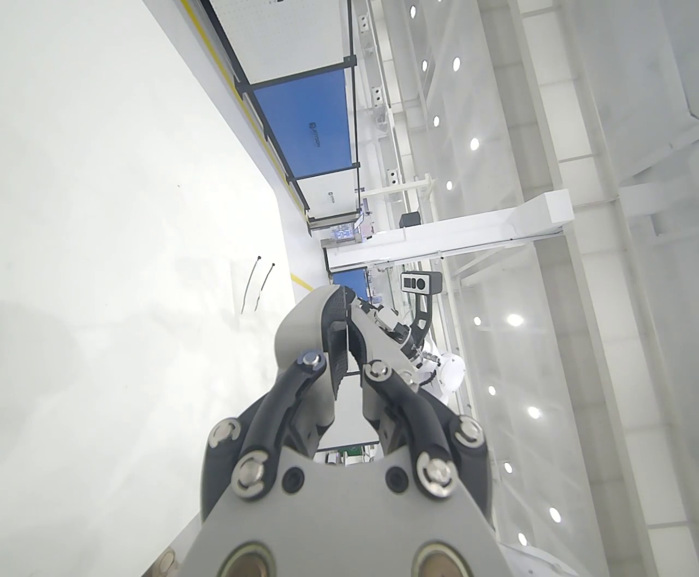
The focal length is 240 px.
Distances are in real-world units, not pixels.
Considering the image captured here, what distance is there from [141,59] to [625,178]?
152.35 inches

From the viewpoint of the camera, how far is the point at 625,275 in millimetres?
2484

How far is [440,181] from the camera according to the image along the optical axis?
4.38 metres

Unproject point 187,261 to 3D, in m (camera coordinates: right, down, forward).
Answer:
(-0.186, -0.036, 0.298)

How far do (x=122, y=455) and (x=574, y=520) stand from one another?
15.945 ft

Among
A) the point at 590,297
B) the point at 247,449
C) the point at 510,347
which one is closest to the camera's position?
the point at 247,449

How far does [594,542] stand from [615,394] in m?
1.89

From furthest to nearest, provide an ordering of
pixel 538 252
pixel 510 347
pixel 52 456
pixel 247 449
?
1. pixel 510 347
2. pixel 538 252
3. pixel 52 456
4. pixel 247 449

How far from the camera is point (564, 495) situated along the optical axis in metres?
3.03

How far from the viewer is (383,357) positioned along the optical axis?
0.320ft

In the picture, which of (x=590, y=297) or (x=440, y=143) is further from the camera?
(x=440, y=143)

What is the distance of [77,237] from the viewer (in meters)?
0.18

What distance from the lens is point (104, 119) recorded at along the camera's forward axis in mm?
208

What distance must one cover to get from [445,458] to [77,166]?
28.7cm

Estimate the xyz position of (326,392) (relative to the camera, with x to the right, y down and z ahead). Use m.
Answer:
(-0.005, 0.037, 0.089)

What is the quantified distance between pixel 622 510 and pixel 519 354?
170.7 centimetres

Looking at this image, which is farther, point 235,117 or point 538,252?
point 538,252

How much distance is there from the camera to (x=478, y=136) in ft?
11.43

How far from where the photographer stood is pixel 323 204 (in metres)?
2.58

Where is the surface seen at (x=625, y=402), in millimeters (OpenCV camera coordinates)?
(2741, 1065, 2342)

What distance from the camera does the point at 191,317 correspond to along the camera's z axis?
0.29 metres

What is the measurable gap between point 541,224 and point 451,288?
204.8 cm

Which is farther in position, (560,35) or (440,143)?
(440,143)
